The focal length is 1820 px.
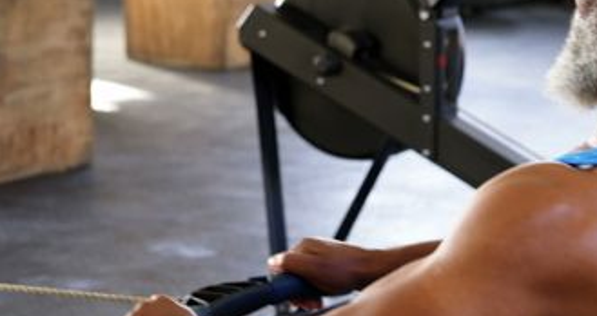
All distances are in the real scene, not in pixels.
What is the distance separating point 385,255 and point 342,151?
7.66ft

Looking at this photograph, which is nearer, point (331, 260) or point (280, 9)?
point (331, 260)

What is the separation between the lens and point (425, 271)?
1657 mm

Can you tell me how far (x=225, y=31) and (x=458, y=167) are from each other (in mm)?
4363

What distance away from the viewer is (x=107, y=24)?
9864mm

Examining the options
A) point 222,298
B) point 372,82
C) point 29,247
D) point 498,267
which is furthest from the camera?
point 29,247

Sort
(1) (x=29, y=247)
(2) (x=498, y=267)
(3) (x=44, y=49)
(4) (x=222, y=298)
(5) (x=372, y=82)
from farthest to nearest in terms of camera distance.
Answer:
(3) (x=44, y=49) > (1) (x=29, y=247) > (5) (x=372, y=82) > (4) (x=222, y=298) > (2) (x=498, y=267)

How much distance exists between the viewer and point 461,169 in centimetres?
417

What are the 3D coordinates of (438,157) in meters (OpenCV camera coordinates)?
(0.32, 0.00, 4.22)

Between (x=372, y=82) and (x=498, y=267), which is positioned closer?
(x=498, y=267)

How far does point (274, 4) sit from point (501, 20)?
5.80 meters

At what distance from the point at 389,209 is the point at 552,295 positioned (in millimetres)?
4090

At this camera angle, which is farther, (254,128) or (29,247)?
(254,128)

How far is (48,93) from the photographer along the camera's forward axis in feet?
20.2

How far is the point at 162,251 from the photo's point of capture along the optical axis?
16.8 feet

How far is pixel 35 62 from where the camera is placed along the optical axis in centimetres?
609

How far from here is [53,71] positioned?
616 centimetres

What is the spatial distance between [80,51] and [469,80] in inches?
96.3

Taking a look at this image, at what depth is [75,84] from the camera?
6.24 metres

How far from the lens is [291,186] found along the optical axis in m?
6.02

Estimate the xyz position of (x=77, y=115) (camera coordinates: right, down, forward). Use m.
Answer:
(-0.76, -0.15, 6.25)

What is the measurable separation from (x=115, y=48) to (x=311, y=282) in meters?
6.97

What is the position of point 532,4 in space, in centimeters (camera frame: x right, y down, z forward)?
(140, -92, 1089)
